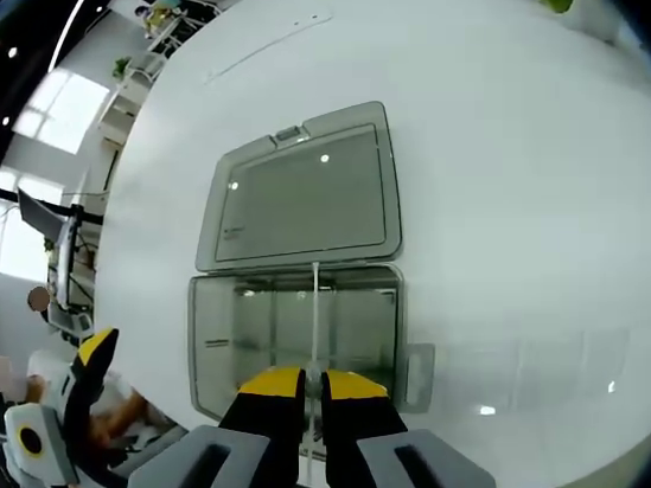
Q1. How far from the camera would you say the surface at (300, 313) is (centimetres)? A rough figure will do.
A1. 18

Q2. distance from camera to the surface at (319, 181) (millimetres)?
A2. 172

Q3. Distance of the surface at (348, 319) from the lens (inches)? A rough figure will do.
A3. 7

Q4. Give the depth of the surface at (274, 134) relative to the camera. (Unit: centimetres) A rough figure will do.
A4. 20

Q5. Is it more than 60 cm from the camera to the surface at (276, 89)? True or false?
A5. False.

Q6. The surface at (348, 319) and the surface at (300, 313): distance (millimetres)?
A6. 38

